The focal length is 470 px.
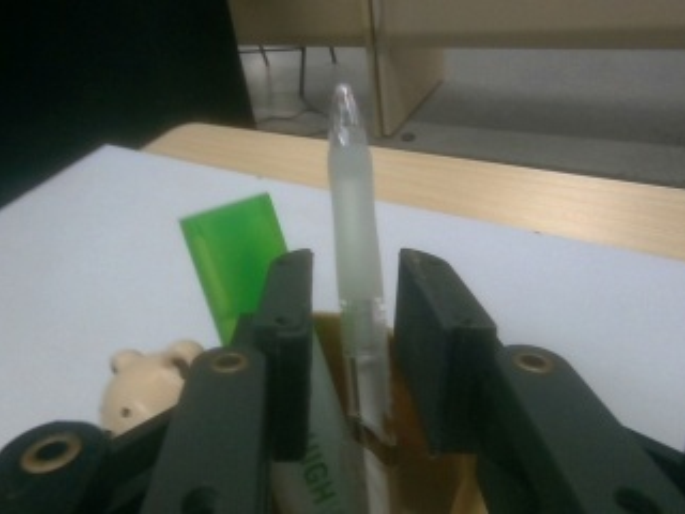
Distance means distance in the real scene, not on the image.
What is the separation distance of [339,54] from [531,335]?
2532 millimetres

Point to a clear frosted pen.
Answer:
(354, 238)

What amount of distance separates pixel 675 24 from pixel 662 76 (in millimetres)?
726

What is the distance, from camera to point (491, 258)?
0.842ft

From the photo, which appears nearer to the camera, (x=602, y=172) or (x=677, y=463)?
(x=677, y=463)

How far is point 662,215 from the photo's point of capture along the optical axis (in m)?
0.296

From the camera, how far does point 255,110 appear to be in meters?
2.116

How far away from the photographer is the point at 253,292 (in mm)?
91

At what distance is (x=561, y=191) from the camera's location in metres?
0.328

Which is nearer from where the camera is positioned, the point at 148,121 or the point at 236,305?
the point at 236,305

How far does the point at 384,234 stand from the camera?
0.283m

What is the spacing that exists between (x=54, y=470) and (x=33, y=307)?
0.269 m

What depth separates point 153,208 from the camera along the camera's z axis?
1.118 feet

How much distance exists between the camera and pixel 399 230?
28.5cm

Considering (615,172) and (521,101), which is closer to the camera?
(615,172)

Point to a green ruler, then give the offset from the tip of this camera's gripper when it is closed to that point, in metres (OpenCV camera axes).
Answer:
(236, 258), offset (-0.022, -0.006, -0.023)

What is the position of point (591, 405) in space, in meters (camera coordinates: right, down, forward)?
(0.033, 0.020, 0.063)

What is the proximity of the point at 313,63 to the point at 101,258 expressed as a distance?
7.896 ft

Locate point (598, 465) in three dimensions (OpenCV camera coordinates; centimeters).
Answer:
(2.8, 2.3, 5.3)
